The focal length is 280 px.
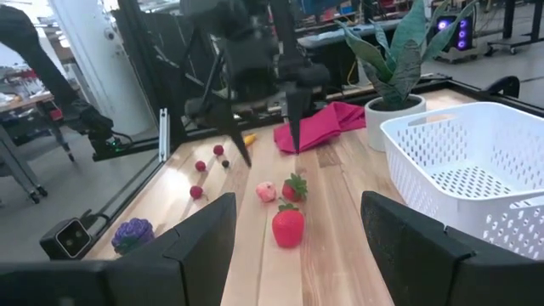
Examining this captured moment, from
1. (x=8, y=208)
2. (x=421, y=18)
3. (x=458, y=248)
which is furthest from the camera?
(x=8, y=208)

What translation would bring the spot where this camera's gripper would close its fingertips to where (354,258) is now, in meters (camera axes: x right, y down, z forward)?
(0.076, 0.092, 0.182)

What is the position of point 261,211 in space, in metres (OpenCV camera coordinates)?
(-0.017, 0.084, 0.407)

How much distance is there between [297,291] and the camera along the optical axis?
273mm

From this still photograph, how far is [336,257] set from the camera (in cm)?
30.0

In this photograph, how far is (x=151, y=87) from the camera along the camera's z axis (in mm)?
728

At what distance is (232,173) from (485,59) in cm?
475.3

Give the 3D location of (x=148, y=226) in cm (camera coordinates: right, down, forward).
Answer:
(-17.1, 9.9, 37.6)

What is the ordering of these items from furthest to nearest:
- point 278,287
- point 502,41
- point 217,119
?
point 502,41 > point 217,119 > point 278,287

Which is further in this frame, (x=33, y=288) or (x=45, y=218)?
(x=45, y=218)

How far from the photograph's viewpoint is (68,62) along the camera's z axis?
3.668 m

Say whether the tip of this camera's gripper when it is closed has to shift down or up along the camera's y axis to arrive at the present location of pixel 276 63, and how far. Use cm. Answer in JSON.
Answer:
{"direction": "up", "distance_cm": 12.3}

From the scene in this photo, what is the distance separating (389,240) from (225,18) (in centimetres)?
29.2

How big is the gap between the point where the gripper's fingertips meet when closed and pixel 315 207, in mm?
285

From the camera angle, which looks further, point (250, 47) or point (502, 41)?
point (502, 41)

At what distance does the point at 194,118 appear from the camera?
0.339 meters

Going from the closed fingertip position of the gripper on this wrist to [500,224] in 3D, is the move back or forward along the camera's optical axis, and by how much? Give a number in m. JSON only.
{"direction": "forward", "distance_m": 0.107}

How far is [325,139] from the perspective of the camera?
1.900 feet

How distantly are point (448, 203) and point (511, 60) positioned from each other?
181.09 inches

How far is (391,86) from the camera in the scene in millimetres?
448

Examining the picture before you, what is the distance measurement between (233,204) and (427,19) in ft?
1.714

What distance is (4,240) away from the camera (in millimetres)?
2328

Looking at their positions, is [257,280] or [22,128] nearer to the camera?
[257,280]

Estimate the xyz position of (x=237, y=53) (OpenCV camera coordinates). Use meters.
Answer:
(-0.039, -0.110, 0.302)

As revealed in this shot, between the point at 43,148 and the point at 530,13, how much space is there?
23.308 ft

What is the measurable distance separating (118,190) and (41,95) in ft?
11.641

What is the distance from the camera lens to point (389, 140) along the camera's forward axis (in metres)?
0.327
